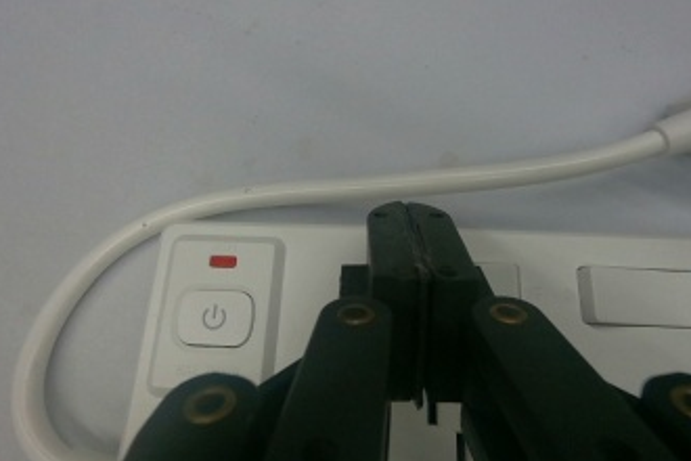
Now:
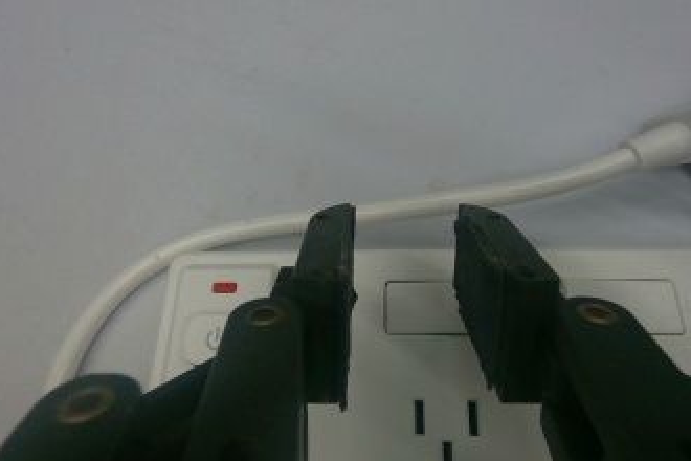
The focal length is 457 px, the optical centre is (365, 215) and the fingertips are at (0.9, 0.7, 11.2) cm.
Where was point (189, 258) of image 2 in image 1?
[182, 228]
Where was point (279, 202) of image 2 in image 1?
[279, 170]
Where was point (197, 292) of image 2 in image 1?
[192, 265]
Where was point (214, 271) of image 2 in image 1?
[211, 243]
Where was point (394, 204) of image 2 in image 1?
[404, 179]
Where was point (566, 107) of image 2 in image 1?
[587, 85]
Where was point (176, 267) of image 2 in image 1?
[169, 237]
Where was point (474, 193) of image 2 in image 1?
[487, 172]
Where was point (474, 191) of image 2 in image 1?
[488, 170]
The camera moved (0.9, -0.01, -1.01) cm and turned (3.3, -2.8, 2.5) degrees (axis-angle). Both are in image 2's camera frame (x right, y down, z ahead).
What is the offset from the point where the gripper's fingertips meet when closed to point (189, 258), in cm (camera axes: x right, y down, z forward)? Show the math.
Same point in image 1: (182, 228)
Lens distortion: small
With the camera's turn undone = (182, 228) rotated by (-3.3, 2.8, -2.5) degrees = (208, 261)
Disparity in x = 208 - 189 = 19 px
Pixels from centre = 208 - 365 = -157 px
Depth = (focal length * move right - pixels from centre * move ahead) / disparity = (457 * 0.9 - (-157) * (-1.01)) / 19 = (411.3 - 158.57) / 19 = 252.73 / 19 = 13.3 cm
Right of the camera = (x - centre x) * depth / focal length = (189 - 365) * 13.3 / 457 = -5.1 cm
Down from the camera = (y - centre y) * depth / focal length = (258 - 215) * 13.3 / 457 = 1.3 cm
Offset = (right, down, depth) - fingertips = (-5.1, 1.3, 13.3) - (0.9, 0.7, 11.2) = (-6.0, 0.6, 2.1) cm
Would the fingertips close on that exact spot? no
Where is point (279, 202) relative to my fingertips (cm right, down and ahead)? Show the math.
Same point in image 1: (279, 170)
Lens distortion: small
With the camera's turn undone = (279, 170) rotated by (-3.3, 2.8, -2.5) degrees = (301, 200)
Disparity in x = 301 - 279 = 22 px
Pixels from centre = 301 - 365 = -64 px
Depth = (focal length * move right - pixels from centre * move ahead) / disparity = (457 * 0.9 - (-64) * (-1.01)) / 22 = (411.3 - 64.64) / 22 = 346.66 / 22 = 15.8 cm
Right of the camera = (x - centre x) * depth / focal length = (279 - 365) * 15.8 / 457 = -3.0 cm
Down from the camera = (y - centre y) * depth / focal length = (202 - 215) * 15.8 / 457 = -0.4 cm
Offset = (right, down, depth) - fingertips = (-3.0, -0.4, 15.8) - (0.9, 0.7, 11.2) = (-3.9, -1.1, 4.6) cm
Would the fingertips close on that exact spot? no
